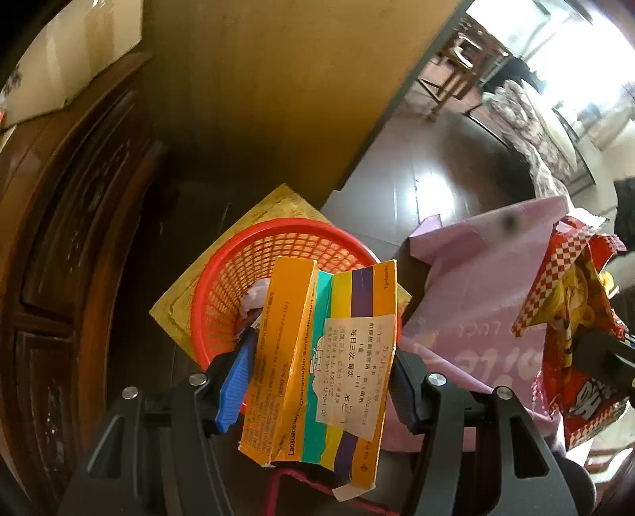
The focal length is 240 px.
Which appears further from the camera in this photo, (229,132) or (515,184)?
(515,184)

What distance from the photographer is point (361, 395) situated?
9.4 centimetres

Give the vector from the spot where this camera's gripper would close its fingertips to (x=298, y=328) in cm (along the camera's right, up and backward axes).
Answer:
(-0.8, 0.9, 2.6)

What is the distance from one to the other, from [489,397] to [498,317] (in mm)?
321

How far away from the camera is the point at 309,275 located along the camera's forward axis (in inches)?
4.29

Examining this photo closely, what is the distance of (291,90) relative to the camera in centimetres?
32.3

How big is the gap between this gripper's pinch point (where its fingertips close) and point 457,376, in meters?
0.24

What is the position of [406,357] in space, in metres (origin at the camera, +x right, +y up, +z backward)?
(0.037, -0.037, -0.094)

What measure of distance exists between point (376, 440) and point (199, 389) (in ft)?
0.24

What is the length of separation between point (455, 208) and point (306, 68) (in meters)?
0.84

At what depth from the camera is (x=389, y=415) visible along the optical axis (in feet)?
0.97

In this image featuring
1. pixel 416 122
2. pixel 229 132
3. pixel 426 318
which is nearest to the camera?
pixel 229 132

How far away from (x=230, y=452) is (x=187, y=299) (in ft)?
1.26

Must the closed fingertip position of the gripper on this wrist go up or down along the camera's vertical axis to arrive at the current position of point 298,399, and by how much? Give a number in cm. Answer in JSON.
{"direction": "down", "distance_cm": 2.7}

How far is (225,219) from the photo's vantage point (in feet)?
1.90

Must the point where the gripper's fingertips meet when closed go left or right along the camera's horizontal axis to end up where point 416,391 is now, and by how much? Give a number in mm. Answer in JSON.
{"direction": "right", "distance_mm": 35}

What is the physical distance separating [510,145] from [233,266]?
7.954ft

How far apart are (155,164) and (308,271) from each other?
0.44 meters

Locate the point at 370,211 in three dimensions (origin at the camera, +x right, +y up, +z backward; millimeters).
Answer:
(163, 182, -735)

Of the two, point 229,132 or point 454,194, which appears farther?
point 454,194

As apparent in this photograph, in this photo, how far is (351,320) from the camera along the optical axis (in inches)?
4.30

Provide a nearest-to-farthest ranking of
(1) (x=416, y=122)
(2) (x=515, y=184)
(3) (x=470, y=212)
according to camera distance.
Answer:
(3) (x=470, y=212) < (1) (x=416, y=122) < (2) (x=515, y=184)

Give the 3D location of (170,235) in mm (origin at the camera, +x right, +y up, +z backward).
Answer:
(-370, 86, -525)

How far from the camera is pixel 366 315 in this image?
0.347 feet

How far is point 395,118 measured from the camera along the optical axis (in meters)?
0.96

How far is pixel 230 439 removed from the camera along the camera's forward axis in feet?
1.43

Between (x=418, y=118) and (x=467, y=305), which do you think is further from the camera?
(x=418, y=118)
